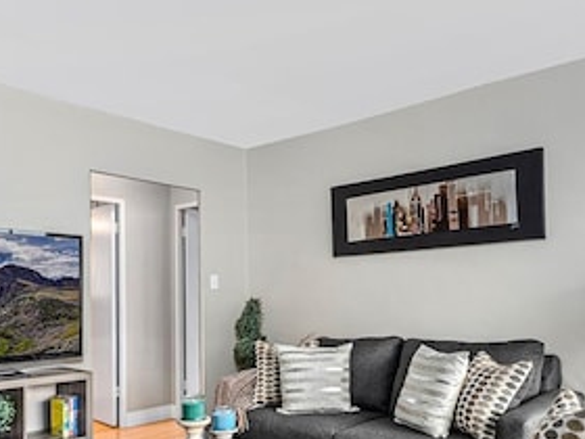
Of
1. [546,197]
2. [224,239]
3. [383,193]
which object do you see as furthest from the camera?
[224,239]

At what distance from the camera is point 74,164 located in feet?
13.3

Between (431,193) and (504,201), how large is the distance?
1.74 feet

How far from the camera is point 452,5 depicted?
9.18 feet

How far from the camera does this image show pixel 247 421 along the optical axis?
11.6 ft

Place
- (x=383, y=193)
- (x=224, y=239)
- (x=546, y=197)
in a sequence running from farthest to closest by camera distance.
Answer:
(x=224, y=239) → (x=383, y=193) → (x=546, y=197)

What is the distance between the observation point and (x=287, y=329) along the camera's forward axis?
4.84 metres

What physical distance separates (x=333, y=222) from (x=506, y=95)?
1552 mm

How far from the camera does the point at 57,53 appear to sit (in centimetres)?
331

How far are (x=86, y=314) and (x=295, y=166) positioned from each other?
199 cm

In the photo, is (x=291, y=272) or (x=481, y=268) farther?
(x=291, y=272)

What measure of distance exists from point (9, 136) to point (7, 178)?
257mm

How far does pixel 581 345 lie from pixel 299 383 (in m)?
1.64

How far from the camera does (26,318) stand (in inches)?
141

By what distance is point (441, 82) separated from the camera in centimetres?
379

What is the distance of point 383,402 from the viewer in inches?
139

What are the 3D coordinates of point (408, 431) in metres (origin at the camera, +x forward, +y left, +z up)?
(3.00, -0.61, -1.11)

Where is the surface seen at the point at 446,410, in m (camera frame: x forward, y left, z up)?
(2.95, -0.80, -0.99)

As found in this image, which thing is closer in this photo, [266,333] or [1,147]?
[1,147]

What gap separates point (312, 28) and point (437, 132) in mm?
1378

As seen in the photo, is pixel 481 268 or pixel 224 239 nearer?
pixel 481 268

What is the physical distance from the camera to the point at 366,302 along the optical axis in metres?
4.33

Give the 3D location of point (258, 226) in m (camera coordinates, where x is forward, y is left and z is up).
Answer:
(5.18, 0.28, -0.08)
